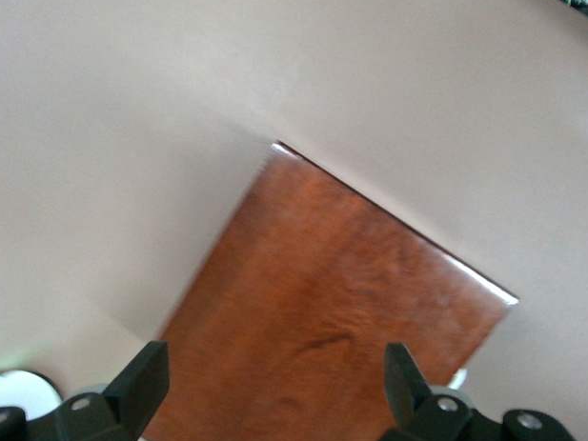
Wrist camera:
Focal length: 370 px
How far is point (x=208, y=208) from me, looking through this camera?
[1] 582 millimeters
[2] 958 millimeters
[1] 582 millimeters
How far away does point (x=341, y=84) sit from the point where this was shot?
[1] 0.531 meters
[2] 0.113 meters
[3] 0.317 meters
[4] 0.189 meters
[1] 0.531 meters
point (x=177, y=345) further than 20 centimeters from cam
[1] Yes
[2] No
[1] Yes
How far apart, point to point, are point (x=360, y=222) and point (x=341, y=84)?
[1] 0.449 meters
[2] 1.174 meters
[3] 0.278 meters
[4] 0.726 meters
[3] 0.278 meters
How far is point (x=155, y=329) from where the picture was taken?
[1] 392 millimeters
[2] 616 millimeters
[2] 616 millimeters
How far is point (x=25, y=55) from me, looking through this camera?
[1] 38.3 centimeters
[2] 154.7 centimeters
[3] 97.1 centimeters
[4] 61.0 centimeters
[4] 61.0 centimeters
